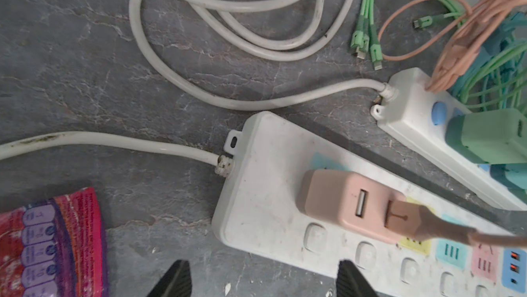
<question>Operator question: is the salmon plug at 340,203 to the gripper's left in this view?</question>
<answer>Nope.</answer>
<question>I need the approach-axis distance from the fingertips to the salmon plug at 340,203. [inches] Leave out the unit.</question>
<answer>1.4</answer>
